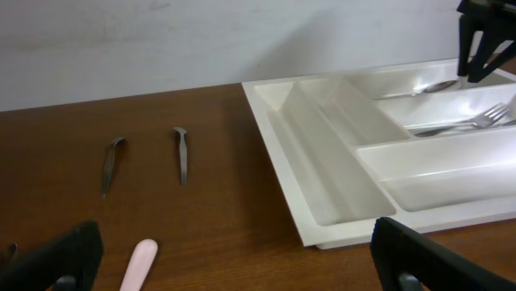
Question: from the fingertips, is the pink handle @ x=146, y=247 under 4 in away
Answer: no

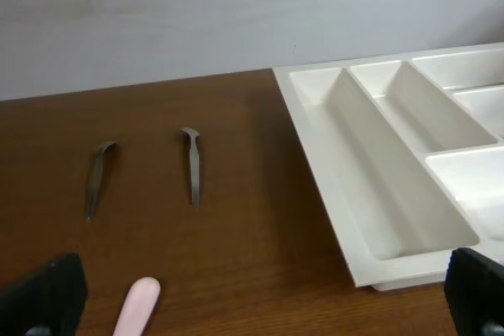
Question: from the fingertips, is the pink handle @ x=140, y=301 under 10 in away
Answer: yes

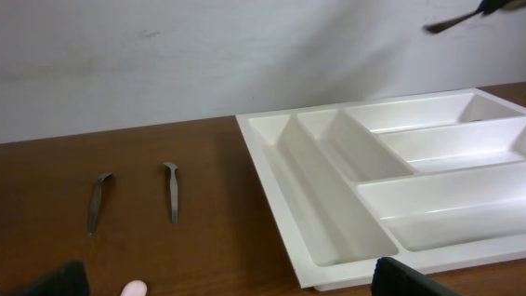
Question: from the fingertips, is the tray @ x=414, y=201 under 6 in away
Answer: no

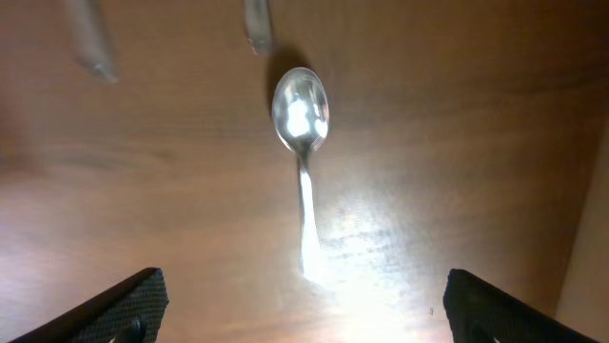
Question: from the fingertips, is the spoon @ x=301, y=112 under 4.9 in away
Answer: no

